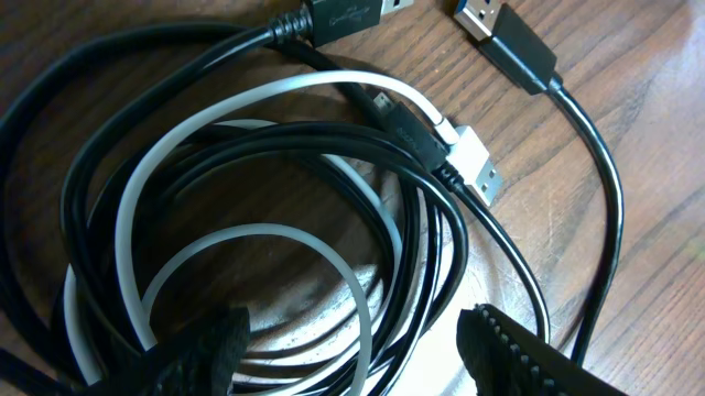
Input: Distance between pixel (58, 292) and pixel (268, 254) please
A: 2 in
B: 1 in
Output: A
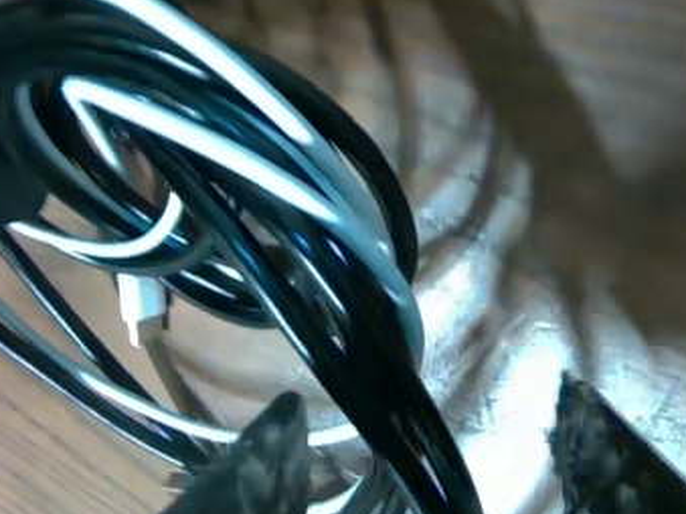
Input: Distance between pixel (150, 19) and pixel (83, 247) please
A: 2 in
B: 5 in
C: 3 in
Output: C
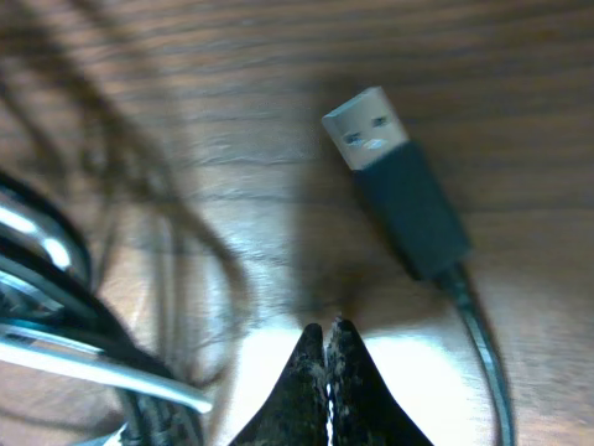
Input: Distance between pixel (250, 404) and pixel (295, 151) please
A: 6 in
B: 12 in
C: 3 in
Output: C
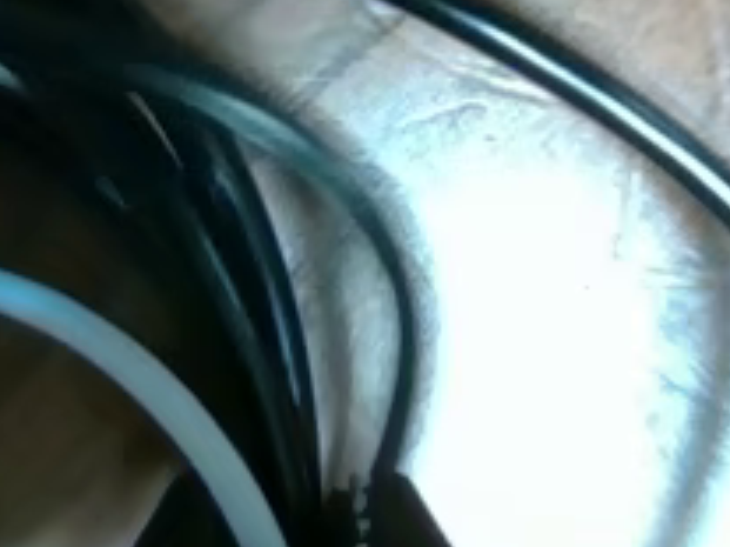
Input: Distance between pixel (171, 319) and pixel (135, 15) please
[inches] Roughly is fine.
Output: 1 in
